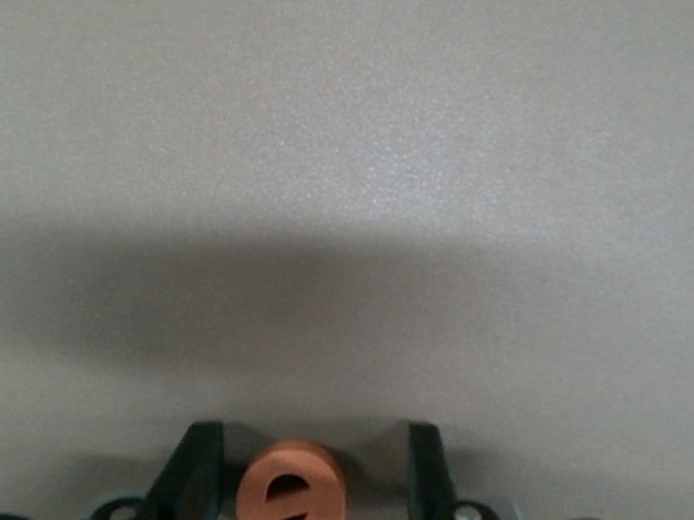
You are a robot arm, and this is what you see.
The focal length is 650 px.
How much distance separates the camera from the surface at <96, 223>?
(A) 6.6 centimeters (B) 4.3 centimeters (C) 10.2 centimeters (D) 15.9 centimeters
D
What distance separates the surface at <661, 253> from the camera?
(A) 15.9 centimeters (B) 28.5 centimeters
A
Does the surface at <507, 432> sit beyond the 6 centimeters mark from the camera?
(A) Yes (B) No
A
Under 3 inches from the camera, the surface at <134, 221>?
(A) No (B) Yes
A
